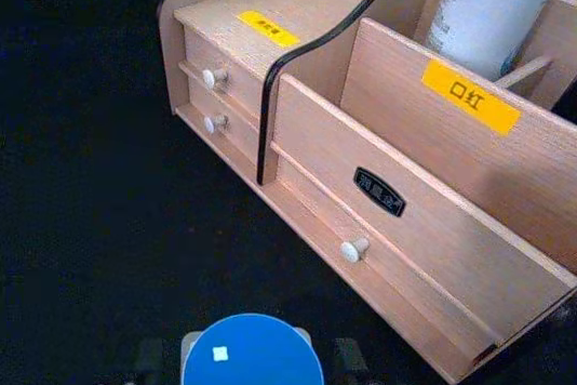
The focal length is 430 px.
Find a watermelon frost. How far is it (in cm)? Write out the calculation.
Position in the image: (253, 379)
Opposite edges: (182, 378), (323, 375)
Span in pixels = sqrt((323 - 182)**2 + (378 - 375)**2) = 141 px
True span ~ 5.3 cm
Depth = focal length * true span / span in pixels = 430 * 5.3 / 141 = 16.2 cm
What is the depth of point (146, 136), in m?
0.333
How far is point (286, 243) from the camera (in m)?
0.270
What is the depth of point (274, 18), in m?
0.279
